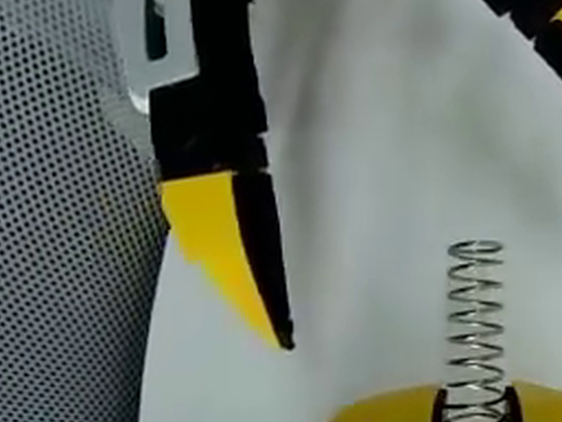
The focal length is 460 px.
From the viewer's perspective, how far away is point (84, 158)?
7.97 inches

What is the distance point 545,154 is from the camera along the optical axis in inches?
5.98

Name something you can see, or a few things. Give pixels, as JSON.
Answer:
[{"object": "spring", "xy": [475, 291]}]

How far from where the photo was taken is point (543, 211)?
14.7 centimetres

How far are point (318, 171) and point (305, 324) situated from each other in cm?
6.1

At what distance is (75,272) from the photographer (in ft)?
0.66

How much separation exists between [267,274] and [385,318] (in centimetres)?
6.8

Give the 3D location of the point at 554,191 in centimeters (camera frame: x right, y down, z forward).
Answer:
(9.8, -0.7, 14.7)

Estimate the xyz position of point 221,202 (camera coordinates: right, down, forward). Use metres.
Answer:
(-0.013, -0.002, 0.102)

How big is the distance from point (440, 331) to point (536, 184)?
6.5 cm

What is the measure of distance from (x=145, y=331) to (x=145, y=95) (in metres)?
0.16

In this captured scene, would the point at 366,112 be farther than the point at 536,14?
Yes

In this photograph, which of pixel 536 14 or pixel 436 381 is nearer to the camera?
pixel 536 14

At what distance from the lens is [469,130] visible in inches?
6.57

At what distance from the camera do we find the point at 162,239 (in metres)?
0.24

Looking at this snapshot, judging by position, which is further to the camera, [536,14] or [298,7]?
[298,7]

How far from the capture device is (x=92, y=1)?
18.3 centimetres

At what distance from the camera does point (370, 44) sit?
197mm
